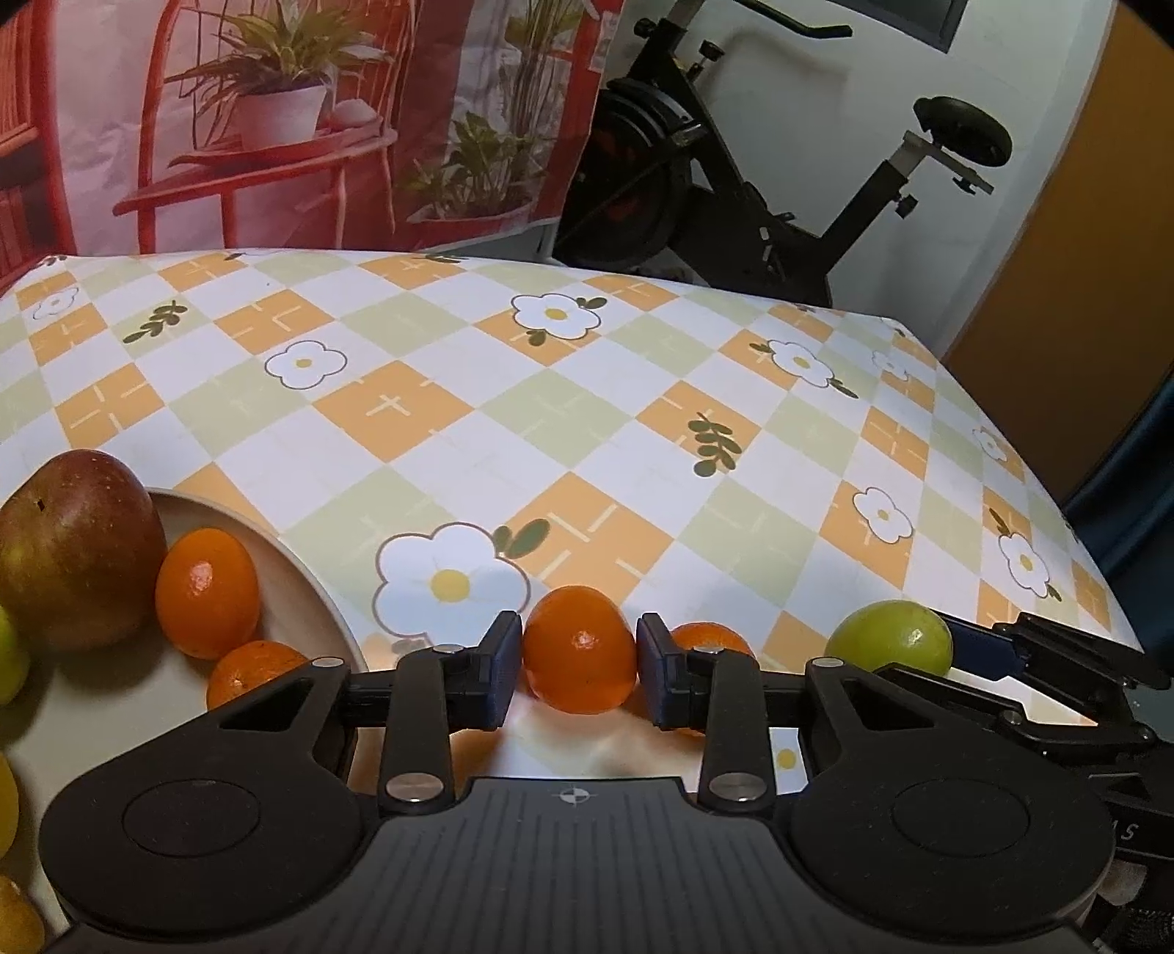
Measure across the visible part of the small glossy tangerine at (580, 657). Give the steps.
True span ≈ 3.8 cm
Edges: (580, 585), (580, 715)
Span in the image = 715 - 585 = 130 px
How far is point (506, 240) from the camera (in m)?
1.10
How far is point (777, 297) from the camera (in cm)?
109.8
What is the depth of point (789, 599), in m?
0.22
